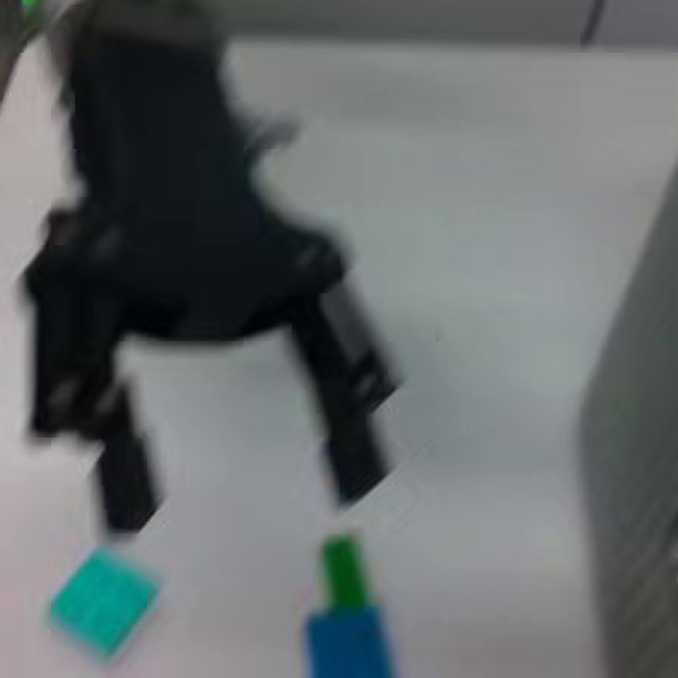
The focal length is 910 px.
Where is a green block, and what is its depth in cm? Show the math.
Location: (107, 596)
Endpoints: (71, 579), (135, 625)
Apparent size = sqrt((135 - 71)^2 + (625 - 579)^2) = 79 px
True size: about 3.1 cm
Depth = focal length * true size / apparent size = 910 * 3.1 / 79 = 35.7 cm
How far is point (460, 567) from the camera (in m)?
0.381
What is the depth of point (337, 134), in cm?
55.8
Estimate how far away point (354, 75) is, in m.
0.598
